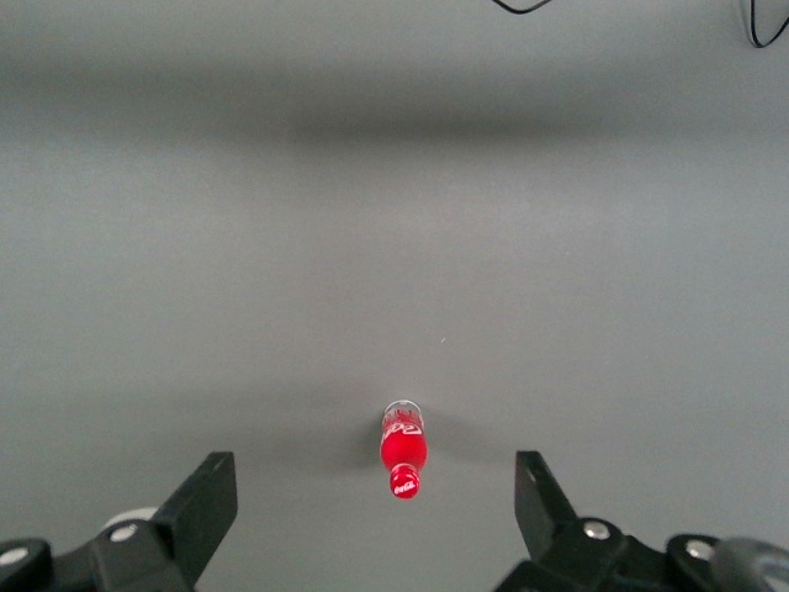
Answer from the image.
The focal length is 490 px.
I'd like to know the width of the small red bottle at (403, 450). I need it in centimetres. Roughly 5.4 cm.
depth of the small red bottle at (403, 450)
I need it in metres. Roughly 0.529 m.
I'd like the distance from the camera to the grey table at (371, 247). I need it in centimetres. Roughly 62.2 cm.
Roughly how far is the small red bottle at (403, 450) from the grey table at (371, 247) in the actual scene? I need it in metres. Roughly 0.250 m.
